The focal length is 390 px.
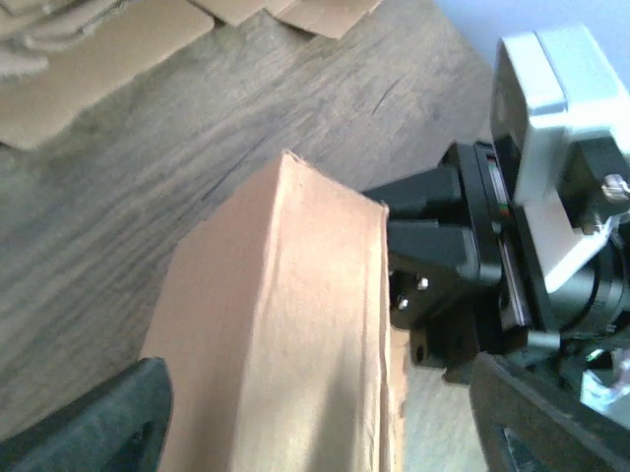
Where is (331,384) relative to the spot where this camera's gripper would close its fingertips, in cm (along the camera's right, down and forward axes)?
(0.3, 0.5, 1.0)

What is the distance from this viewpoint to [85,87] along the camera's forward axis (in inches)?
8.52

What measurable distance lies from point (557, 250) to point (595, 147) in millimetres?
50

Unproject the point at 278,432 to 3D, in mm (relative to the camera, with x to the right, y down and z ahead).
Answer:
(-10, 47, 93)

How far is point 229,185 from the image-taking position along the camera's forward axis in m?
0.264

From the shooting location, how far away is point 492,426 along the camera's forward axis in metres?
0.084

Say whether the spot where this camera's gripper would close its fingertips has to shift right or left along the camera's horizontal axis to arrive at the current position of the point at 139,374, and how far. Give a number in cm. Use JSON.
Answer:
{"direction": "left", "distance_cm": 3.9}

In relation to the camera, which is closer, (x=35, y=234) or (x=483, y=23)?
(x=35, y=234)

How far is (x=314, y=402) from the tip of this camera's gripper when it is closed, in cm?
1.0

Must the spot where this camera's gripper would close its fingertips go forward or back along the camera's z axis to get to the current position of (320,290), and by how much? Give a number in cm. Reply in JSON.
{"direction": "forward", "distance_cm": 2.0}

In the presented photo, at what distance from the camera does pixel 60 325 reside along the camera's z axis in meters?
0.192

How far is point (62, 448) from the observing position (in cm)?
5.7

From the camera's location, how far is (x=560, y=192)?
0.378 ft

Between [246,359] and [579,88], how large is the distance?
0.370ft

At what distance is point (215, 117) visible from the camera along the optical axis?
0.275 metres

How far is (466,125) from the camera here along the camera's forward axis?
437mm

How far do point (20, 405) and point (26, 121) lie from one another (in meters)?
0.141

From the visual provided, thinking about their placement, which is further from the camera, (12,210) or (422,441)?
(422,441)

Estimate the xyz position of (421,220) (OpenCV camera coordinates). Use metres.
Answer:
(0.045, -0.008, 0.169)

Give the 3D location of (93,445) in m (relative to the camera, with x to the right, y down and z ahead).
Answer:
(-0.038, 0.035, 0.064)

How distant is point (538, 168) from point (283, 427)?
101mm

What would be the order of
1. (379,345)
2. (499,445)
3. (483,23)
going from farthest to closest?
(483,23)
(379,345)
(499,445)

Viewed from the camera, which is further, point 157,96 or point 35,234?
point 157,96

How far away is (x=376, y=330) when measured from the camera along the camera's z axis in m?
0.119

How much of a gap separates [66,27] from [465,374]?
10.12 inches

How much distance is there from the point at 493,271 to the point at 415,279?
3.0 centimetres

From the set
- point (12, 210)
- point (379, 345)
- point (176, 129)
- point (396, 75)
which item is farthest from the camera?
point (396, 75)
